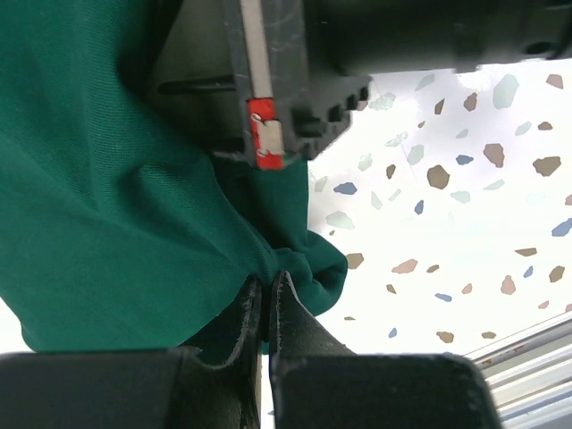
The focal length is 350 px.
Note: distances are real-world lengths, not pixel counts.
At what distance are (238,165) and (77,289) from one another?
0.123 m

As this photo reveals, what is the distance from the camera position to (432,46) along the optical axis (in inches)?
3.37

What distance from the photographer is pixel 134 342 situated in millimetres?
217

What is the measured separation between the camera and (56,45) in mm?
137

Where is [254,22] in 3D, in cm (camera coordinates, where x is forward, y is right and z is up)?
(8.3, -0.9, 4.7)

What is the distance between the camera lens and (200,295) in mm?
194

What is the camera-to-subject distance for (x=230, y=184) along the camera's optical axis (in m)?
0.171

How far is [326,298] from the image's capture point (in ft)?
0.660

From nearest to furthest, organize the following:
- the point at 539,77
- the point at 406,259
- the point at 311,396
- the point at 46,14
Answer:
1. the point at 311,396
2. the point at 46,14
3. the point at 539,77
4. the point at 406,259

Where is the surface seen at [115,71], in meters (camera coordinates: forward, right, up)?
(0.129, -0.066, 0.054)

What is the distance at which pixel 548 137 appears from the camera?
0.771 feet

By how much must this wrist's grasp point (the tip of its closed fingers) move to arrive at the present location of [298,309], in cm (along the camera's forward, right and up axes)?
(-4.8, 1.0, -0.2)

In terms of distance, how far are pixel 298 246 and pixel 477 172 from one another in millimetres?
143

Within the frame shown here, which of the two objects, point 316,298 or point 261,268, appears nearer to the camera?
point 261,268

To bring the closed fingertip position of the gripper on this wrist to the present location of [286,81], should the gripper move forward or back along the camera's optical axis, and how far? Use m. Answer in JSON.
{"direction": "back", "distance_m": 0.061}

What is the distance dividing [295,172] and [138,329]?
135 millimetres

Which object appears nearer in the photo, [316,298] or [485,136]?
[316,298]

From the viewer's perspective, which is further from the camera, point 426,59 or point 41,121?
point 41,121

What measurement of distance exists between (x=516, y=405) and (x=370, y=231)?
0.834 feet

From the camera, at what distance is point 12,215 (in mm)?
182

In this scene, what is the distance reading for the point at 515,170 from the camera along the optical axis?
0.244 meters

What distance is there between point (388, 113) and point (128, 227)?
170 millimetres

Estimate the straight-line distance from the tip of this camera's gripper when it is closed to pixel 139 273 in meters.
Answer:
0.089

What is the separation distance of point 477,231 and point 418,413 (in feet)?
0.874

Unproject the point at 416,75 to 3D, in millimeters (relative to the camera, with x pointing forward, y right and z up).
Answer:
(215, 78, 88)

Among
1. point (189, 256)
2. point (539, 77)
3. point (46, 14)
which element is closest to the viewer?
point (46, 14)

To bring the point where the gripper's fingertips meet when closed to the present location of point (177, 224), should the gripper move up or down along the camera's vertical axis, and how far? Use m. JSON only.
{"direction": "up", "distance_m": 0.021}
